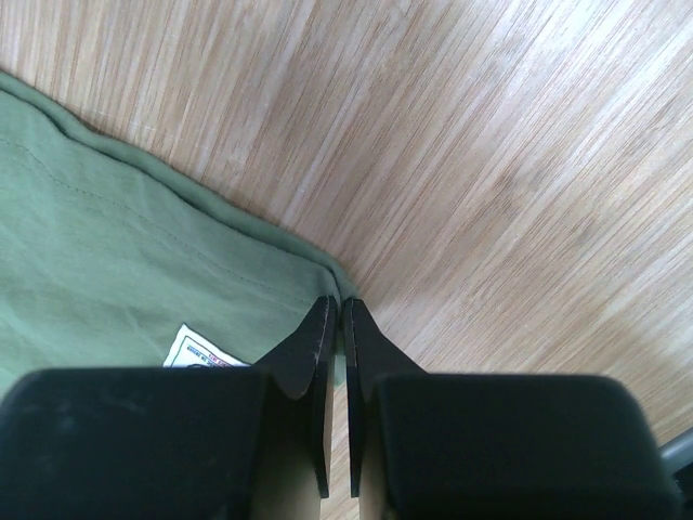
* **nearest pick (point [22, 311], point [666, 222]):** point [666, 222]
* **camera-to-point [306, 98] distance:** 0.120 m
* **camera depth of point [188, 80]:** 0.123 m
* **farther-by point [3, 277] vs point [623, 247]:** 0.040 m
